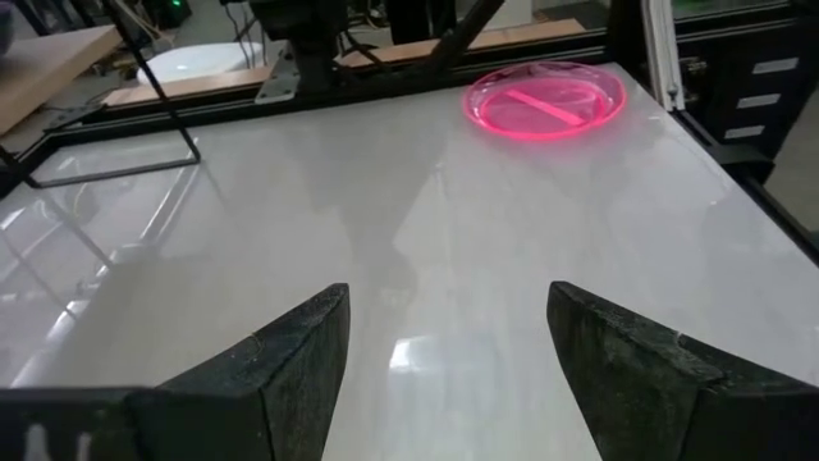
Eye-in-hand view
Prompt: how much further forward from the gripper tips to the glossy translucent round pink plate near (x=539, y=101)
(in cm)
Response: Something like 34.9cm.

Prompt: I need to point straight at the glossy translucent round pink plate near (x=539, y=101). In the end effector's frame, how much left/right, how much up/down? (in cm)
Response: The gripper should go 11.8cm to the right and 3.8cm up.

